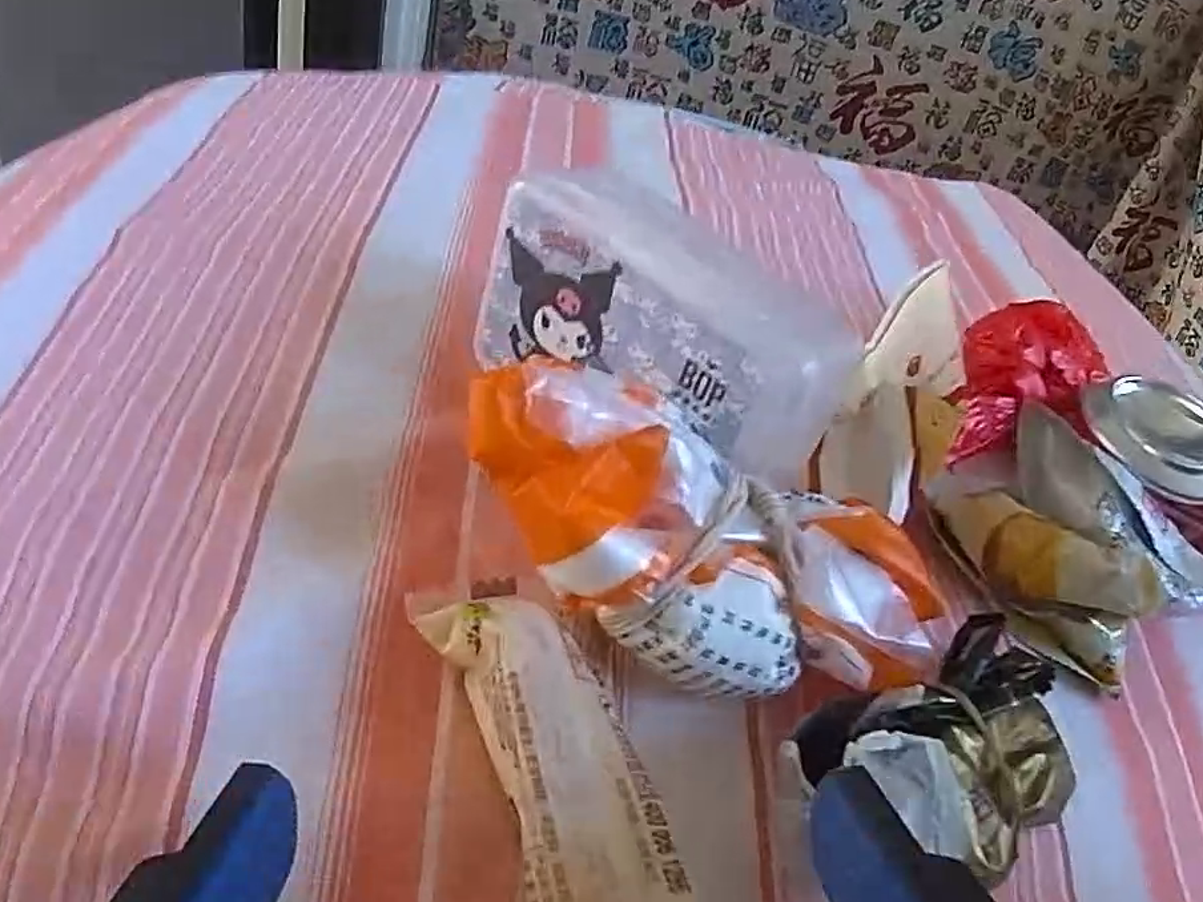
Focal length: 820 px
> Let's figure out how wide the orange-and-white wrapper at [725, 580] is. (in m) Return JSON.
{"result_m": 0.038}
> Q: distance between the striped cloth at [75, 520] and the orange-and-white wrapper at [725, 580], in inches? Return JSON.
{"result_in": 5.6}
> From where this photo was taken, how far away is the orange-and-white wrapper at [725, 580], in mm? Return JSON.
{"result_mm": 144}
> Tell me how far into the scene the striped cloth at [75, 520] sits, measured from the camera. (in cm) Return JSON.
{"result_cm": 16.3}
